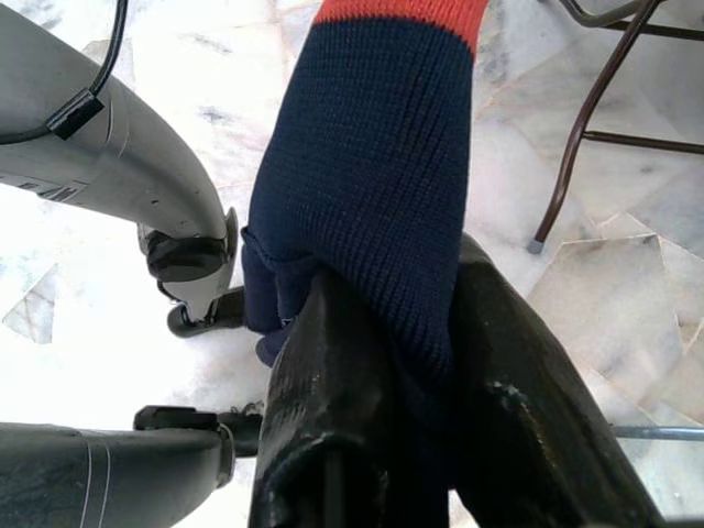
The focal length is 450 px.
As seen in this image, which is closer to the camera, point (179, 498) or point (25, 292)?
point (179, 498)

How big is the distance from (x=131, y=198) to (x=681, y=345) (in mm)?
982

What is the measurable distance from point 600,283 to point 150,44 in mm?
1049

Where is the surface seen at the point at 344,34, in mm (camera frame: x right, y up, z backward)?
(-1, 35, -69)

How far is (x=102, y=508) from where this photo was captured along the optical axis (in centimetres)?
26.9

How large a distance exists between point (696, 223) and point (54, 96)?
43.78 inches

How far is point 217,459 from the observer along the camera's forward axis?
42.5cm

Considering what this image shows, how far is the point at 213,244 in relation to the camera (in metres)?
0.459

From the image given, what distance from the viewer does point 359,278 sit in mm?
62

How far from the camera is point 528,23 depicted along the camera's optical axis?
3.313 feet

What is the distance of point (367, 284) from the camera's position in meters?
0.061

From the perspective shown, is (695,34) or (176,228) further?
(695,34)

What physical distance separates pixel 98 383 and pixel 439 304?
857mm

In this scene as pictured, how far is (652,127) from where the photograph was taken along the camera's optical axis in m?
0.955

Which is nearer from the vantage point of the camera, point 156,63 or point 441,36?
point 441,36

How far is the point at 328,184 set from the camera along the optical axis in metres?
0.068

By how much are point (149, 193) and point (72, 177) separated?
0.061 metres

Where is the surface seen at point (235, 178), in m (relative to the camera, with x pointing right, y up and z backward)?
(-0.227, 0.154, -0.869)

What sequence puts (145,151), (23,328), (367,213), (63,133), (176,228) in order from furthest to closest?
(23,328)
(176,228)
(145,151)
(63,133)
(367,213)

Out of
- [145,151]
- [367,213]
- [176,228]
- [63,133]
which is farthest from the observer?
[176,228]

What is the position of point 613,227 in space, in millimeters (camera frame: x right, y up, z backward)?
(538, 61, -901)

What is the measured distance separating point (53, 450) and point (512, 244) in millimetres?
802

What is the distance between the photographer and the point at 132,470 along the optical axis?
0.300 m
